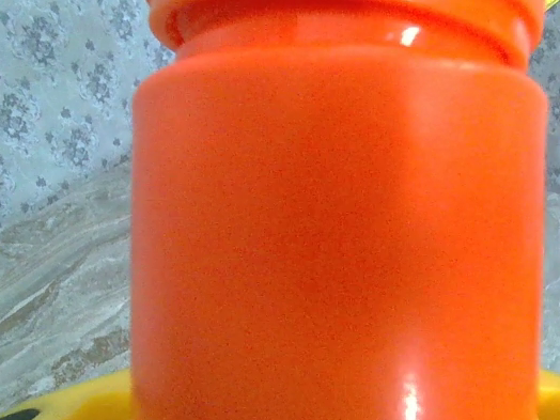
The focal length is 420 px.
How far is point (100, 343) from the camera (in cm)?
34.2
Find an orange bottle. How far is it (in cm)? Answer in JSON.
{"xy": [338, 158], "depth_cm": 4.4}
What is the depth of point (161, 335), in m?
0.051
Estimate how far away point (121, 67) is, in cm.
55.3
